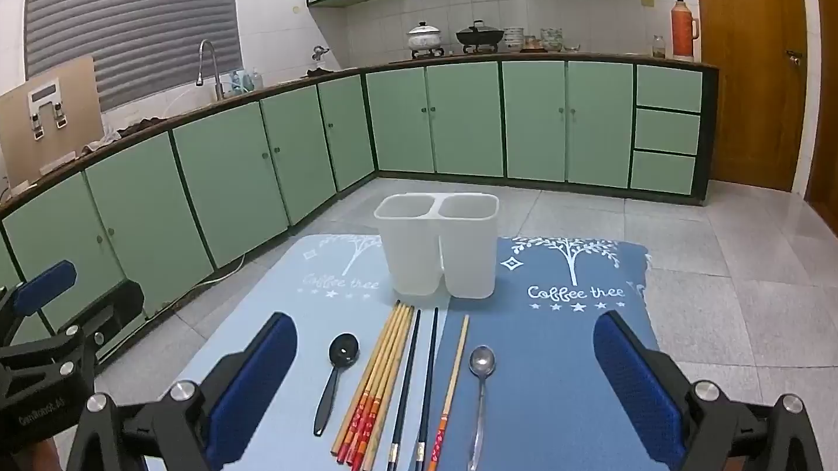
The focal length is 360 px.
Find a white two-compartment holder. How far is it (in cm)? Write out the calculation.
Pixel: (430, 233)
Edge pixels: (381, 240), (496, 246)
Size in pixels = √((496 − 381)² + (246 − 240)²) = 115 px
True size ≈ 14.4 cm
Distance from the camera = focal length × true size / size in pixels = 360 × 14.4 / 115 = 45.1 cm
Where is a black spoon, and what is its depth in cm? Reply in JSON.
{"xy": [345, 350], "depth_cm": 38.2}
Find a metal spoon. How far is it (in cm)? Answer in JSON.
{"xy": [481, 363], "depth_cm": 36.2}
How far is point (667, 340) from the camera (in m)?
0.931
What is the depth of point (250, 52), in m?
1.938
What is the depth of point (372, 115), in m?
2.339
